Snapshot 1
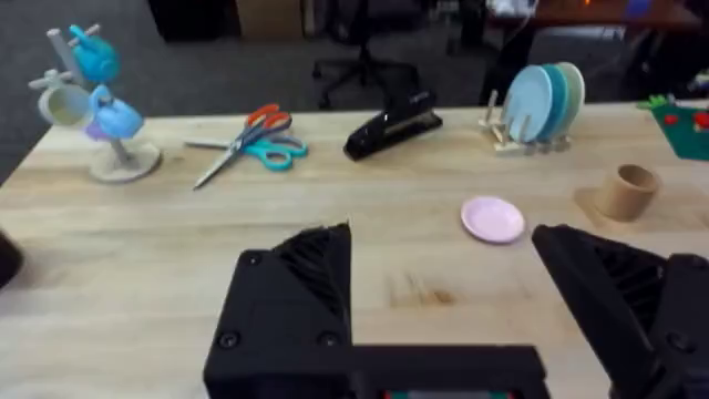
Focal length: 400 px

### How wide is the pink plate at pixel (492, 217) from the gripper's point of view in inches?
3.2 inches

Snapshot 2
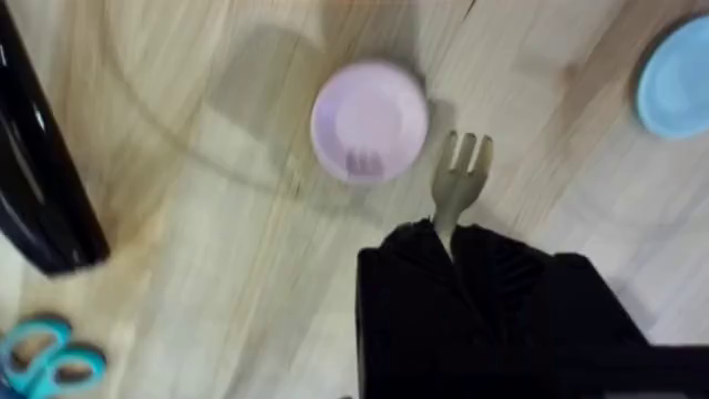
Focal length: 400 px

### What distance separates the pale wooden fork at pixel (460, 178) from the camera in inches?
7.8 inches

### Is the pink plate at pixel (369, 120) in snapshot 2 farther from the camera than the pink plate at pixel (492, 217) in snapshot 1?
no

